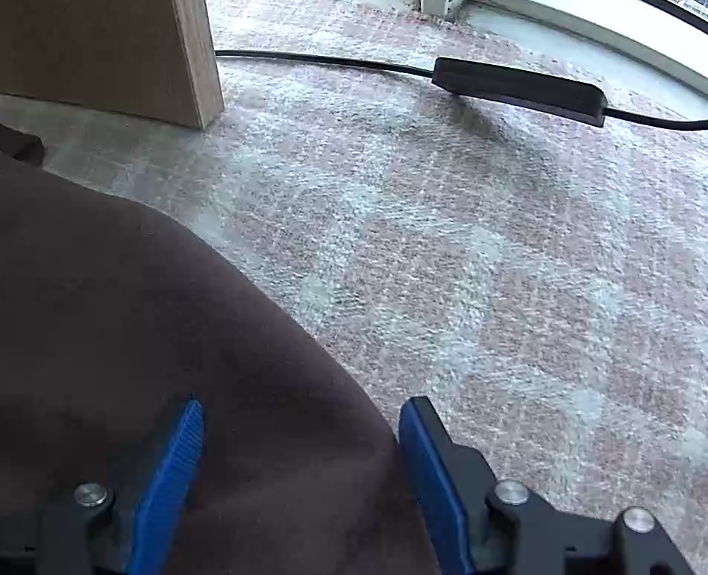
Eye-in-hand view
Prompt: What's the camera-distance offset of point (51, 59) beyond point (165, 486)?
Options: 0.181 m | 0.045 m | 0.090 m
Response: 0.090 m

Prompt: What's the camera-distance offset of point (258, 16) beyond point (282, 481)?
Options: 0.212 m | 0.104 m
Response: 0.104 m

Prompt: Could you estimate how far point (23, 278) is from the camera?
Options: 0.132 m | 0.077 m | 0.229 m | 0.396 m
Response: 0.132 m

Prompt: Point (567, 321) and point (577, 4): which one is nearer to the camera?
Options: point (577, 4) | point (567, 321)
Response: point (567, 321)

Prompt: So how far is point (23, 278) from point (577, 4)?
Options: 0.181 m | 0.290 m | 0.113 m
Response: 0.290 m

